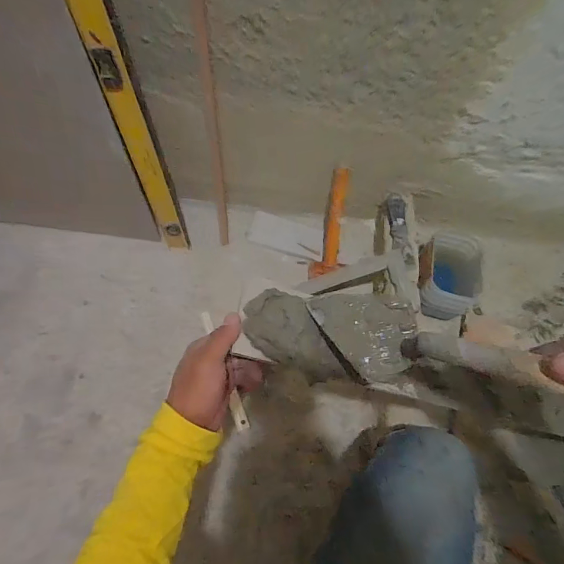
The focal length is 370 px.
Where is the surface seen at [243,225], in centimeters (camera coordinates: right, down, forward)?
(-10.7, -15.6, 101.2)

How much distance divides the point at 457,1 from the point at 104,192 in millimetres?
1038

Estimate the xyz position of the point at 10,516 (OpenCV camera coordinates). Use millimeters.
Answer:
(-532, 459, 715)

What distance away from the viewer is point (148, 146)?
0.739 metres

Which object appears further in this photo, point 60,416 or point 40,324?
point 40,324

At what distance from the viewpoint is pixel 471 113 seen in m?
0.713

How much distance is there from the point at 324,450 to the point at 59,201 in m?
0.985

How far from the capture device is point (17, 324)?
85.8 centimetres

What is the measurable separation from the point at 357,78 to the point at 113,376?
809 millimetres

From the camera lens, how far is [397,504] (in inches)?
17.96

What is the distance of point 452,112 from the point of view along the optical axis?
2.390ft

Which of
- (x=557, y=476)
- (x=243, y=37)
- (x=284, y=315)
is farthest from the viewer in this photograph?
(x=557, y=476)

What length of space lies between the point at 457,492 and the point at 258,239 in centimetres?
71.2

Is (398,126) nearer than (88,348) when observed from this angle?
Yes

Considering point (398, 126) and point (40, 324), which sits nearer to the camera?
point (398, 126)

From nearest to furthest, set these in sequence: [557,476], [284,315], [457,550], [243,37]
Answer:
1. [284,315]
2. [457,550]
3. [243,37]
4. [557,476]

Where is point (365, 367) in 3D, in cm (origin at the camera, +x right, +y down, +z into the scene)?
(8.4, 8.6, 36.8)

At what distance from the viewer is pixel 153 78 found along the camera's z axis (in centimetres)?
71.1

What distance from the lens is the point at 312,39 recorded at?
625 millimetres

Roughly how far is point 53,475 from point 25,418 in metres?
0.164

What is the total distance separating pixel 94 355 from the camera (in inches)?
33.17

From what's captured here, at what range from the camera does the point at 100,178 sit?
115.3 centimetres

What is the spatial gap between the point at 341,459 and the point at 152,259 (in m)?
0.669
